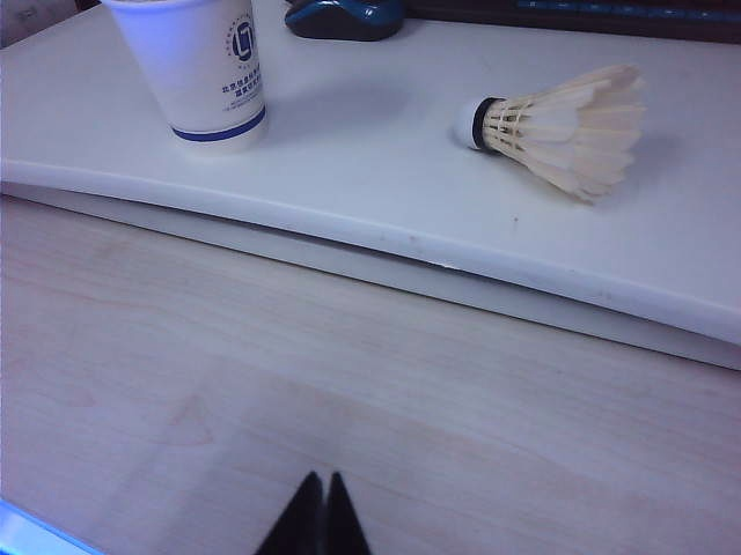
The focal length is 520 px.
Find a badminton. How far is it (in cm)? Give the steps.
Location: (562, 127)
Edges: (544, 92), (571, 194)
Apparent size = √((571 − 544)² + (194 − 92)²) = 106 px
Actual size ≈ 4.9 cm
Distance from the camera = focal length × actual size / apparent size = 520 × 4.9 / 106 = 24.0 cm
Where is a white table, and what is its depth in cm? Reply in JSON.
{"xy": [383, 175], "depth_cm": 27.9}
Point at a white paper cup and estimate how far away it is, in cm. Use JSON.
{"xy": [202, 71], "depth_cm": 26.2}
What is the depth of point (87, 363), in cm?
28.0
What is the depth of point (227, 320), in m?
0.30
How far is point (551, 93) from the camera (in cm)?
24.0
